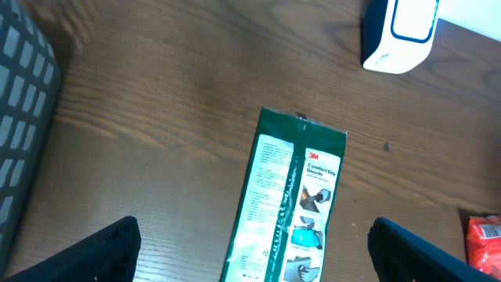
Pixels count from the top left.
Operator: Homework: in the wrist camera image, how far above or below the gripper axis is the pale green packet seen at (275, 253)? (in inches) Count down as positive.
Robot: 8.3
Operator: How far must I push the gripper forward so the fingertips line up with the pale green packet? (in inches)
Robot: 6.6
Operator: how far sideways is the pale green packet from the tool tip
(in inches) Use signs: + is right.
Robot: 1.2
